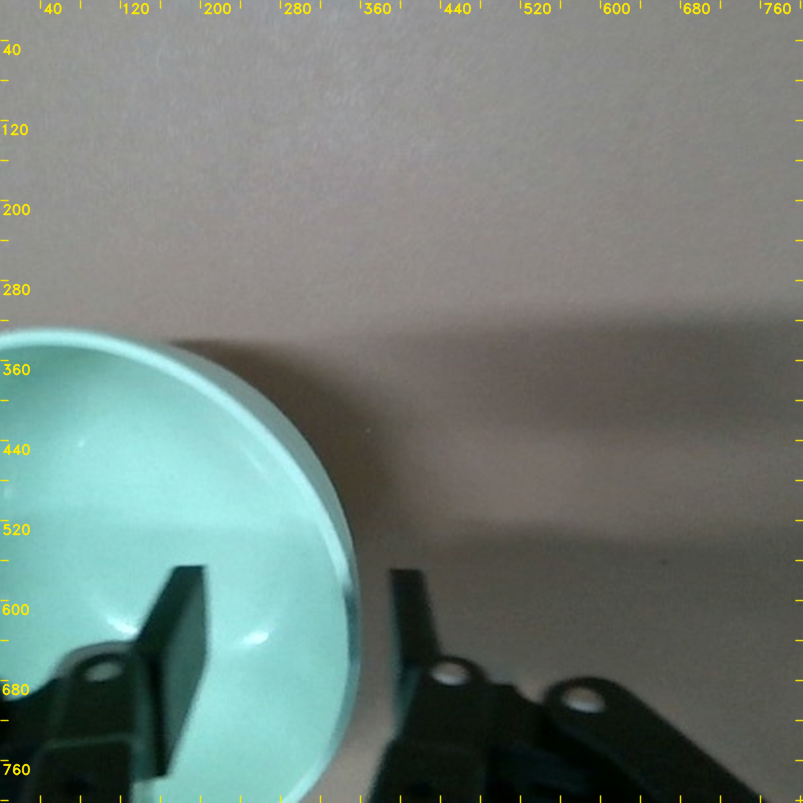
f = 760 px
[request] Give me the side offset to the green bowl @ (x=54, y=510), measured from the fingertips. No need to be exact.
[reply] left by 7 cm
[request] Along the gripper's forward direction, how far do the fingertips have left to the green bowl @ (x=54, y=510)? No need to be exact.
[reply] 5 cm
